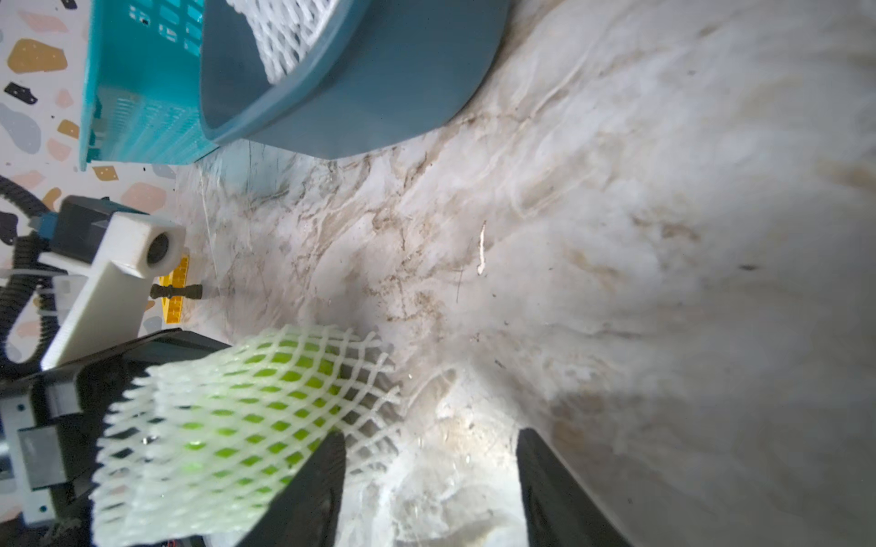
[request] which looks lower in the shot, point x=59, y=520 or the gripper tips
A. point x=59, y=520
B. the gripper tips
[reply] A.
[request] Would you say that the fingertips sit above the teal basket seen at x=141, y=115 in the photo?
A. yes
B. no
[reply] B.
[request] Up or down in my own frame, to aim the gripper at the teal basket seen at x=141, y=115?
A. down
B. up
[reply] B.
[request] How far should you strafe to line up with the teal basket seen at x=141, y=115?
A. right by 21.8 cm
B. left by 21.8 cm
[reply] B.
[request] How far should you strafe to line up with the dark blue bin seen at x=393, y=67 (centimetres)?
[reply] Left by 1.3 cm.
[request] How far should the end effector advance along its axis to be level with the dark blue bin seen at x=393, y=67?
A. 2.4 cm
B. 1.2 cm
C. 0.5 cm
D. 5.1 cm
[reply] D.
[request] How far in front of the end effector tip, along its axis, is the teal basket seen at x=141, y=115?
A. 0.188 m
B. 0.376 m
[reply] A.
